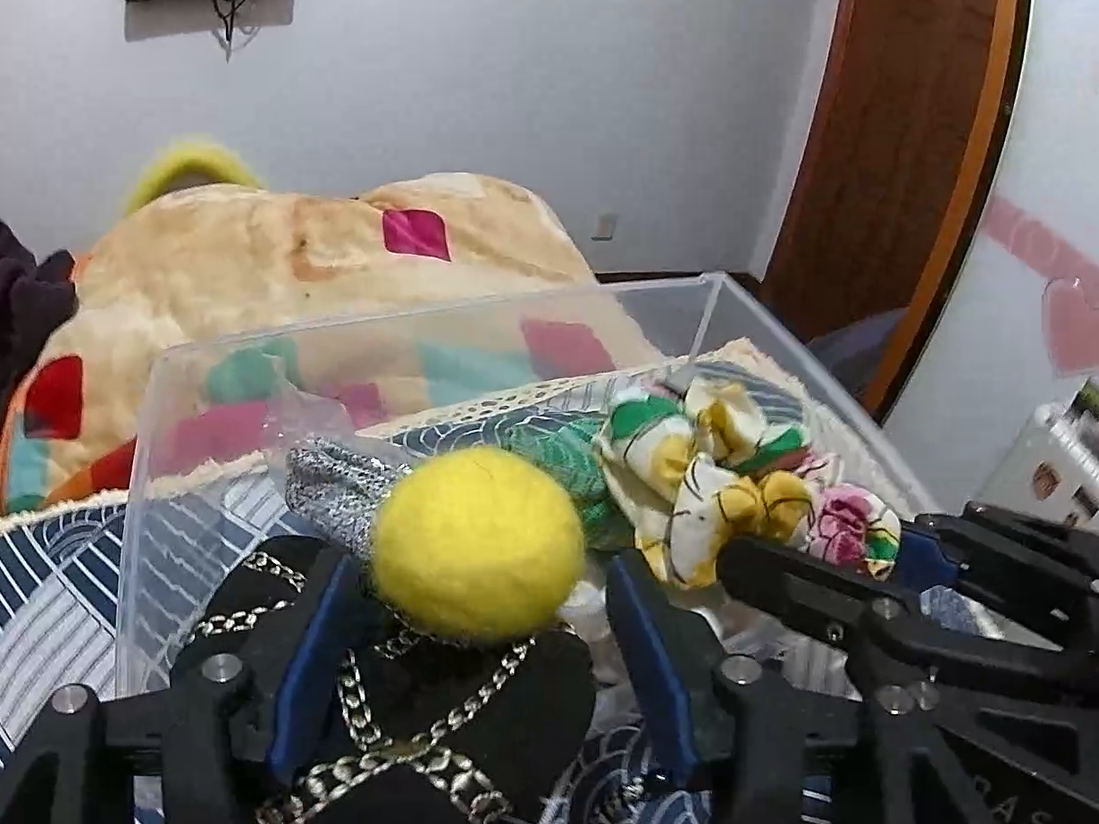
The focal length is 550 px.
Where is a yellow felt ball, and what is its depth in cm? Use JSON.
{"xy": [475, 533], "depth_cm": 11.2}
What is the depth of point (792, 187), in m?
1.848
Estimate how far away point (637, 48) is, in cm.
134.4
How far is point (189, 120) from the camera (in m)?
1.046
